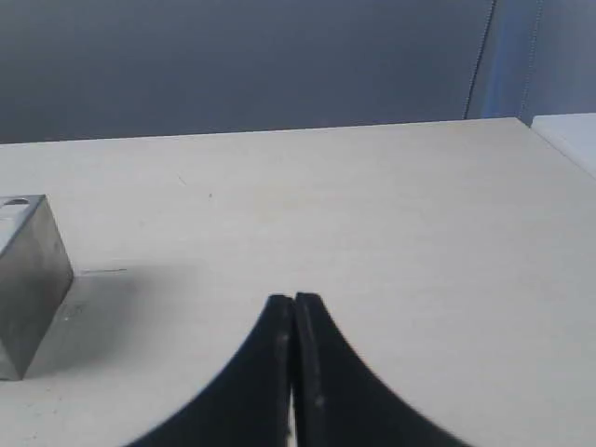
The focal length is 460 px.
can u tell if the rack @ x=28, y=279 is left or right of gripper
left
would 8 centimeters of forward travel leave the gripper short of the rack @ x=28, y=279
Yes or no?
Yes
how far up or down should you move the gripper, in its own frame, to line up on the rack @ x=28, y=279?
Down 9.8 centimeters
